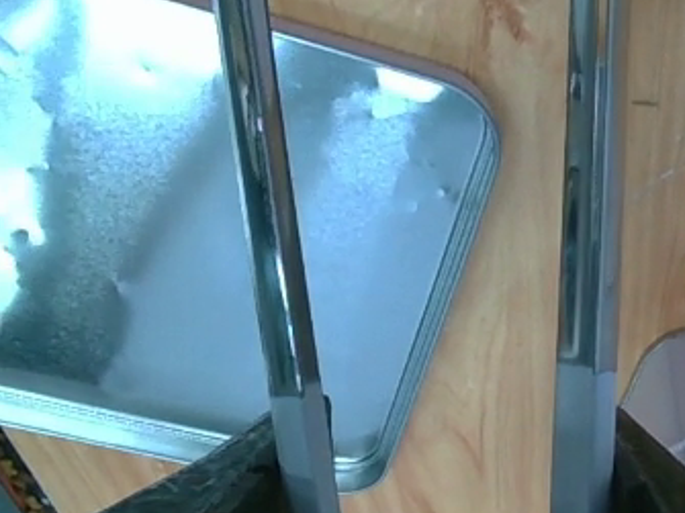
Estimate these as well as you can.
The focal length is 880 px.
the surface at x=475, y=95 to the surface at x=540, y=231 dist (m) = 0.052
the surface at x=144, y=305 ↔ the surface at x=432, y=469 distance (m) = 0.126
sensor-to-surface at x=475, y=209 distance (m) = 0.255
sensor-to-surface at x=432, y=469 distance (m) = 0.343
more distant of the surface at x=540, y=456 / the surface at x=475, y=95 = surface at x=540, y=456
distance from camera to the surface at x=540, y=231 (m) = 0.261
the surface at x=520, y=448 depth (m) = 0.327
